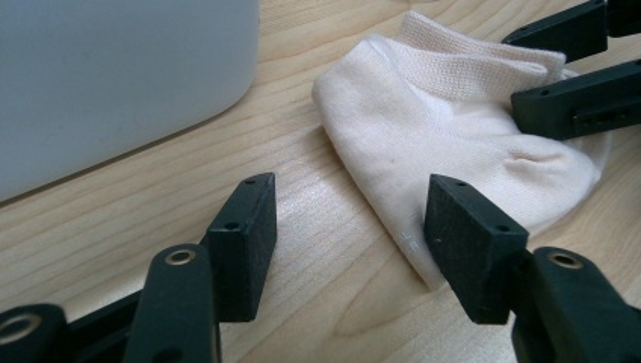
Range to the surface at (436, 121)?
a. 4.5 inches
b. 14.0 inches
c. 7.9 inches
a
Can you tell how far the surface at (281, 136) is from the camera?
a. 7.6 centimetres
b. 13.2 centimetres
b
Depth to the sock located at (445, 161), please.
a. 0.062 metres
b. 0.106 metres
b
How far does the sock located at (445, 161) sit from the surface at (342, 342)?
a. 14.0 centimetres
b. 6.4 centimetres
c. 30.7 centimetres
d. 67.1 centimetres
b
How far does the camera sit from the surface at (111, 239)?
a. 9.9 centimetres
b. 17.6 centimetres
a
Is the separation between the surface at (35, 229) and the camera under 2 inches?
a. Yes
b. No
b
